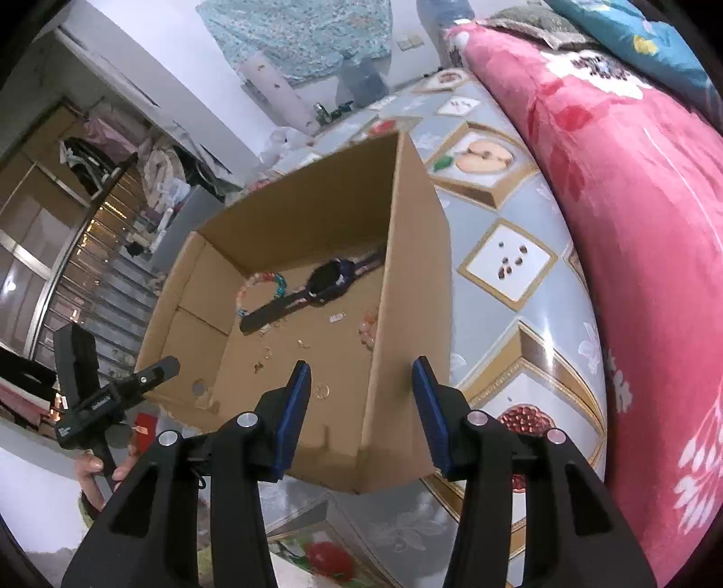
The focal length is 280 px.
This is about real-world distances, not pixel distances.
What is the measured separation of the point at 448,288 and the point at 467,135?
23.6cm

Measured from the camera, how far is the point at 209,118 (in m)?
1.31

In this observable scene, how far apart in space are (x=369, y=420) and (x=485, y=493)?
56mm

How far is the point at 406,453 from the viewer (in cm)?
11.7

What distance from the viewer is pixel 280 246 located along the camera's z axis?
0.33 m

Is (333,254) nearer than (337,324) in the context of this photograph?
No

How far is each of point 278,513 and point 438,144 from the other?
18.73 inches

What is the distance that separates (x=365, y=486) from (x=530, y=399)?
137mm

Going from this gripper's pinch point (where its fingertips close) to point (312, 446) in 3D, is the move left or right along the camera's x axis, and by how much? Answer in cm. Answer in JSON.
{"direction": "left", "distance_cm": 4.1}

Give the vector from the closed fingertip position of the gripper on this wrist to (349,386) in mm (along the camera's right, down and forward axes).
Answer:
(-8, 39, 103)

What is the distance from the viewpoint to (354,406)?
220mm

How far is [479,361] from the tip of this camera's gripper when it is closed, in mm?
111

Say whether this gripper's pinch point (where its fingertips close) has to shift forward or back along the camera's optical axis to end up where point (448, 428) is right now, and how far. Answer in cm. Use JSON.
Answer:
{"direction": "back", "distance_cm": 5.6}

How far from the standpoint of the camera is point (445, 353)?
0.606 ft

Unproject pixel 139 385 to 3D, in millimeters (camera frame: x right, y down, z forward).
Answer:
(-184, 73, 172)

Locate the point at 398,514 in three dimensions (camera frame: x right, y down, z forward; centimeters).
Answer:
(3.2, 16.8, 16.7)

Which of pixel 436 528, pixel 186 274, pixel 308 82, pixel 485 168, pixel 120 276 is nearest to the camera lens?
pixel 436 528

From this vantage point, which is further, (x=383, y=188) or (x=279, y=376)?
(x=279, y=376)

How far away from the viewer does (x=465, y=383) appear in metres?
0.19

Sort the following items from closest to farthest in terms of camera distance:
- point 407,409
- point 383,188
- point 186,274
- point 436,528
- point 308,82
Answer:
1. point 407,409
2. point 436,528
3. point 383,188
4. point 186,274
5. point 308,82

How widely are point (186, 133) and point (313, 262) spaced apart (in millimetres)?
1891

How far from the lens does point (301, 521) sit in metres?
0.20

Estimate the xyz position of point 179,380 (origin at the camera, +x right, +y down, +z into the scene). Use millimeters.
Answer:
(-215, 98, 273)

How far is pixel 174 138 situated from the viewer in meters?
1.36

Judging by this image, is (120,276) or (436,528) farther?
(120,276)

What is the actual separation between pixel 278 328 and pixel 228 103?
1908 mm

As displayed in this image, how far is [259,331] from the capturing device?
0.32 meters
